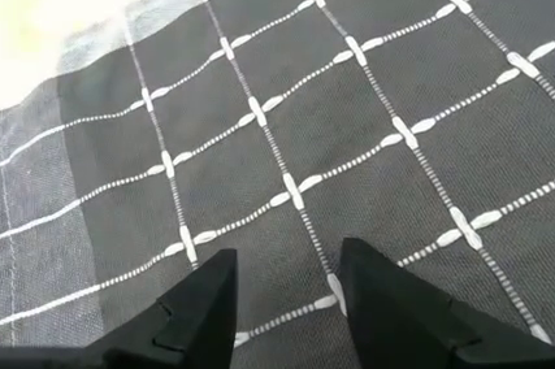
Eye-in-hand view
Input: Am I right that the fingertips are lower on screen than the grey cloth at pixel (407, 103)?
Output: yes
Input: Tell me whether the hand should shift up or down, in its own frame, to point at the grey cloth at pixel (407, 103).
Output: up
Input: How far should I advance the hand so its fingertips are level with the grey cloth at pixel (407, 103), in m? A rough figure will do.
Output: 0.03 metres
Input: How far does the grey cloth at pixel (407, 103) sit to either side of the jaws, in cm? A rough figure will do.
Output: right by 3 centimetres
